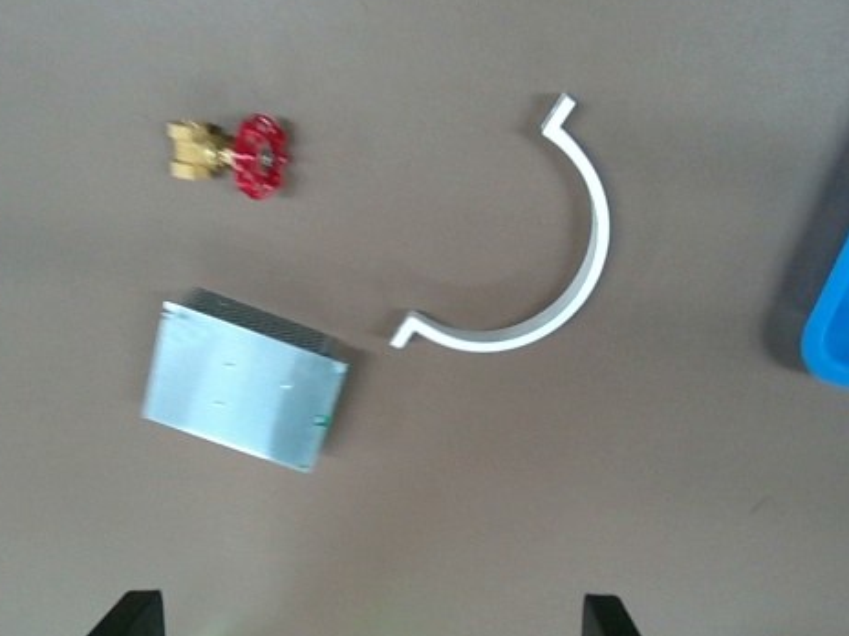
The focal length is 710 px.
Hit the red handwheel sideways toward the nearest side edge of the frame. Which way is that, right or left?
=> Left.
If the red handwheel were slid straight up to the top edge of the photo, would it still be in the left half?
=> Yes.
